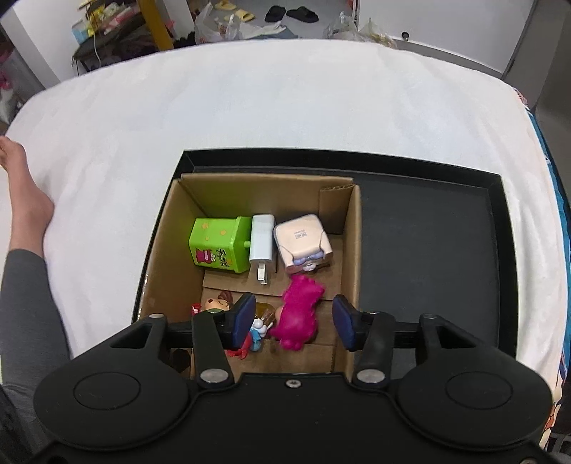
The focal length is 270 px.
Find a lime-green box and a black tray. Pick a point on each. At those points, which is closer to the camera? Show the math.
Lime-green box: pixel (218, 243), depth ~ 22.5 cm
Black tray: pixel (439, 240), depth ~ 26.7 cm
Depths: 22.5 < 26.7
Closer: lime-green box
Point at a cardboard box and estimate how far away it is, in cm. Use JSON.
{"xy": [175, 284], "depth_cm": 21.3}
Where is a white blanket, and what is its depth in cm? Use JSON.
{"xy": [106, 137], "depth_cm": 40.5}
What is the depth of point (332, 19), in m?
1.276
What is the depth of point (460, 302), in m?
0.242
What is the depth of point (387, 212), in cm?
28.3
